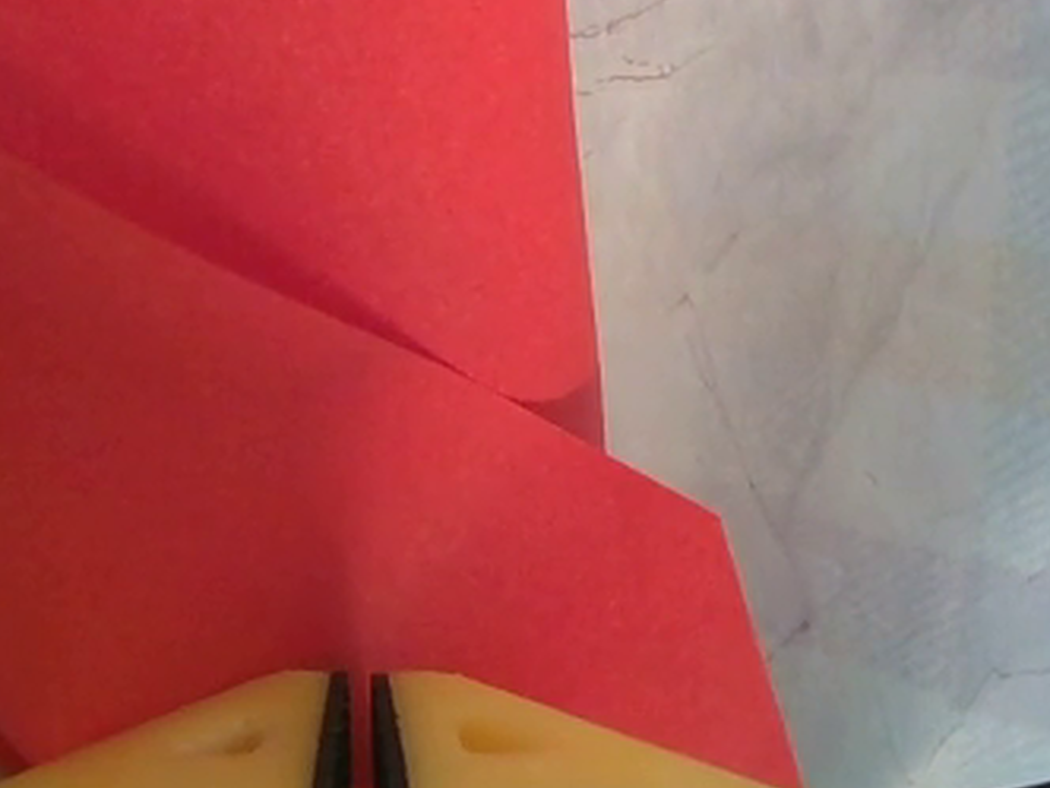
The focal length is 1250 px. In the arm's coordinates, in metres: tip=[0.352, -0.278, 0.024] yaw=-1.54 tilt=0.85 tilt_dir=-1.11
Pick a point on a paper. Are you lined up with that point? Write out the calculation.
Paper: pixel (90, 219)
Where the gripper would land, going straight down: (308, 709)
Gap right in the image ~ -0.021 m
Gap up in the image ~ 0.040 m
Image right, in the arm's axes = (cos(yaw), sin(yaw)) = (cos(-1.54), sin(-1.54)) = (0.031, -1.000)
Image up, in the arm's axes = (-sin(yaw), cos(yaw)) = (1.000, 0.031)
Move = gap right * image right + gap up * image up = -0.021 * (0.031, -1.000) + 0.040 * (1.000, 0.031) = (0.039, 0.022) m
Goal = tip + move = (0.352, -0.278) + (0.039, 0.022) = (0.391, -0.256) m
Distance to move = sqrt(0.039**2 + 0.022**2) = 0.045 m
Lined up (within 0.02 m)? 0.045 >= 0.02, so no
